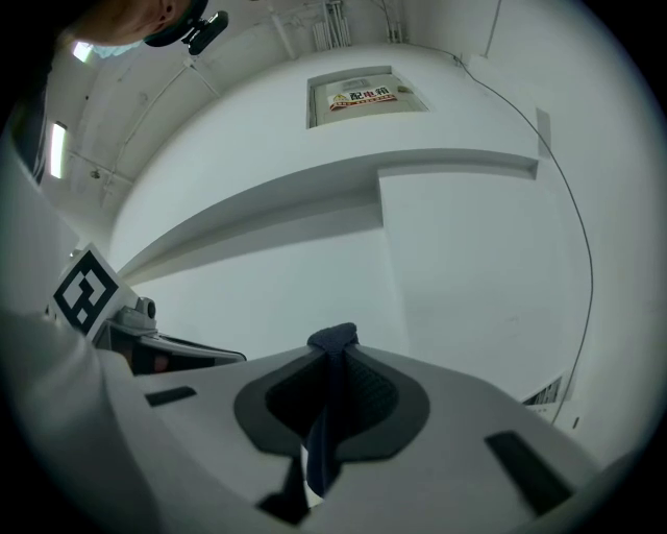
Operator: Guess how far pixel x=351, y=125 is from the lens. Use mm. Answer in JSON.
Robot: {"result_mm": 402}
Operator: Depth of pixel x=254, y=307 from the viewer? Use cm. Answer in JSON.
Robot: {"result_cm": 55.9}
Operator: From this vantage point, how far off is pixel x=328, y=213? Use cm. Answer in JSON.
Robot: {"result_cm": 54.9}
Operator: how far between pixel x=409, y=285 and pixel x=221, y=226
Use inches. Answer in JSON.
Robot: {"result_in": 31.5}
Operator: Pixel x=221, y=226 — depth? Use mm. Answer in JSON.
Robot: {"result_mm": 633}
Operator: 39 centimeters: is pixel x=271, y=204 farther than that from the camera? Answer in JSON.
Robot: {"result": true}
